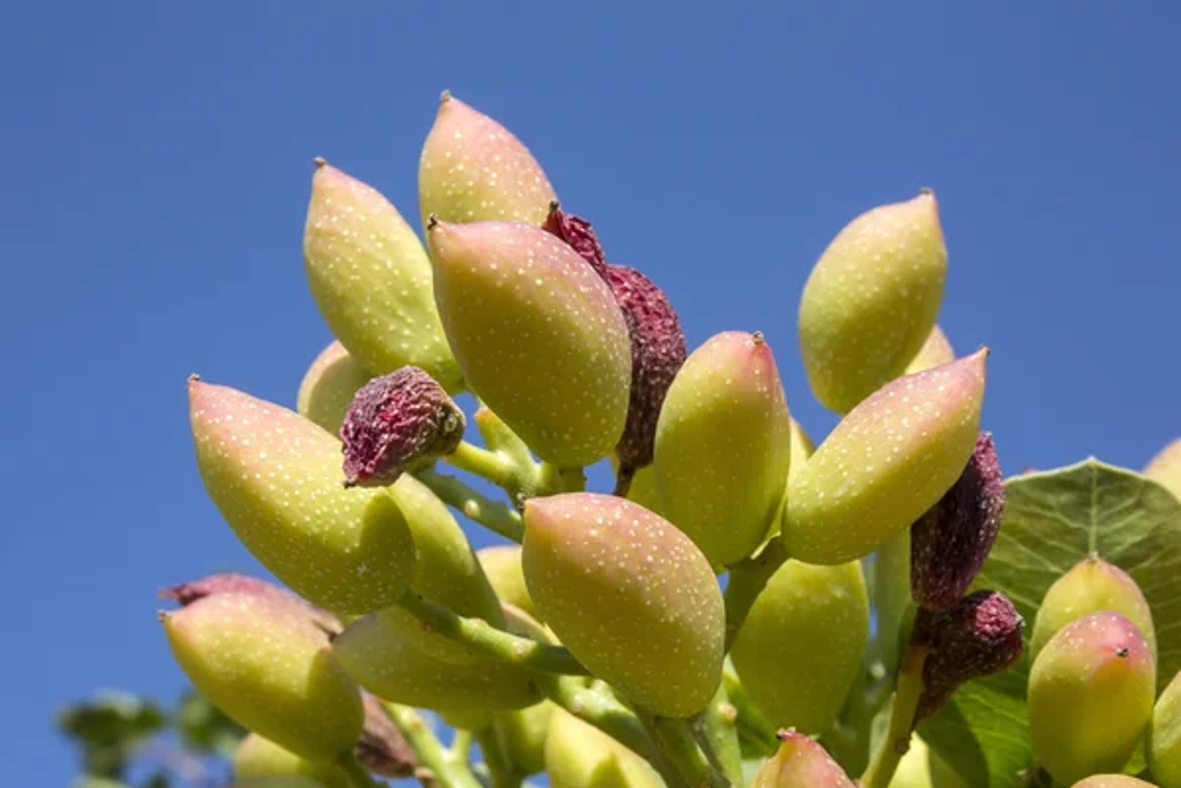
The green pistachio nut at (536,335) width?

0.5 inches

